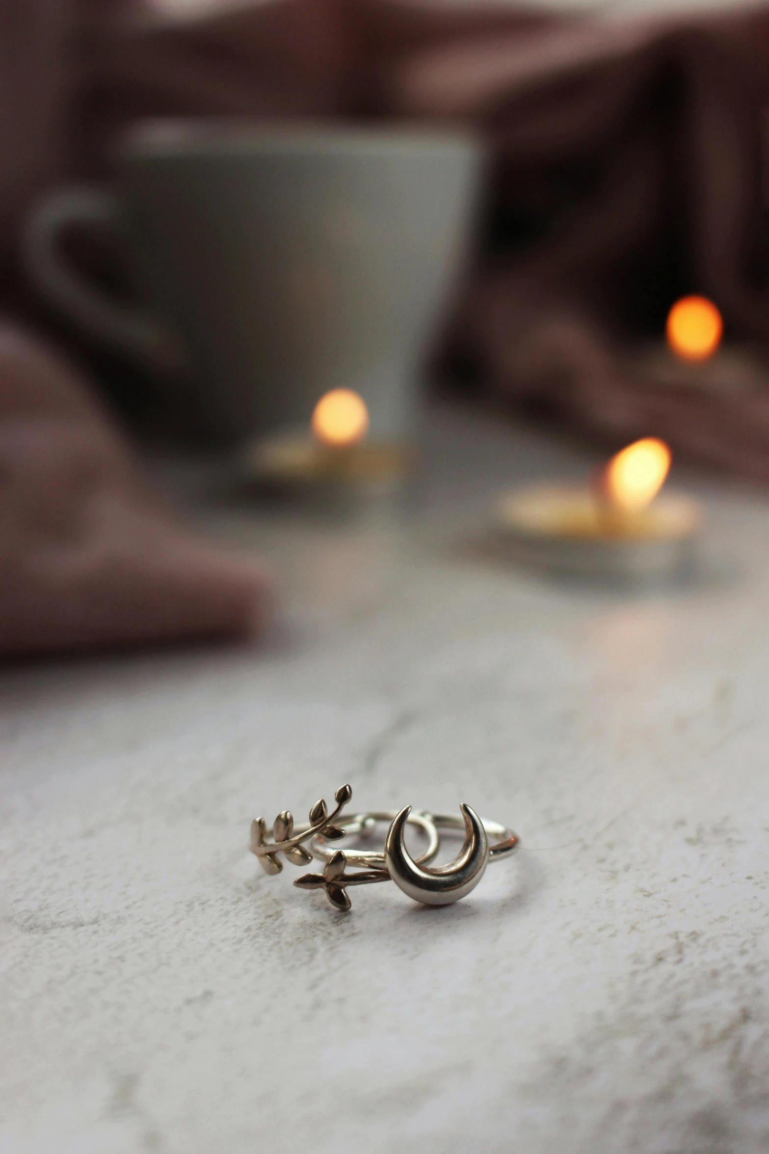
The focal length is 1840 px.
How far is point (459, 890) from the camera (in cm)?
22.6
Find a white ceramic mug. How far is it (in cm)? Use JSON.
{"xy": [276, 260], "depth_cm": 40.2}
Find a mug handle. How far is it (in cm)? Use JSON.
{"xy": [78, 288], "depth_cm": 43.5}
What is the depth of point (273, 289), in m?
0.406
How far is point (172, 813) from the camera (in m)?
0.248
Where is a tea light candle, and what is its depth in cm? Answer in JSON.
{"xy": [606, 521], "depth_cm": 34.5}
